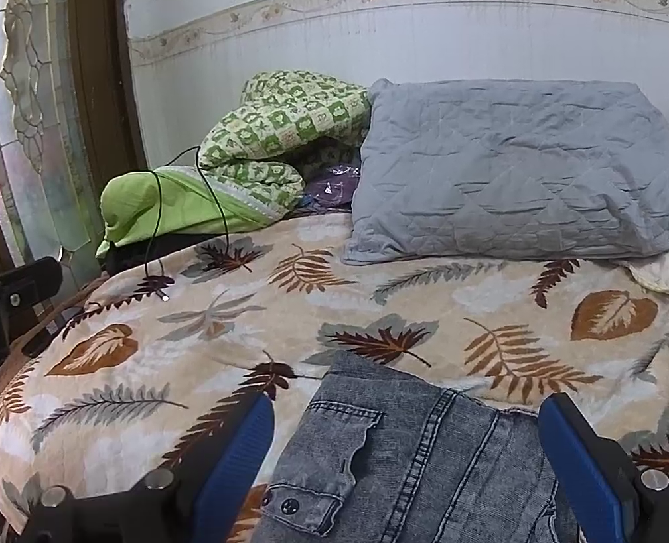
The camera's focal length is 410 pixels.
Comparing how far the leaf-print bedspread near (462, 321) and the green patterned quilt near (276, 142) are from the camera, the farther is the green patterned quilt.
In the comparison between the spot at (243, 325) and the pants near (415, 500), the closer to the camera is the pants near (415, 500).
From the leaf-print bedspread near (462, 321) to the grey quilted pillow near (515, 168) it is 277 mm.
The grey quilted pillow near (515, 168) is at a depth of 596 mm.
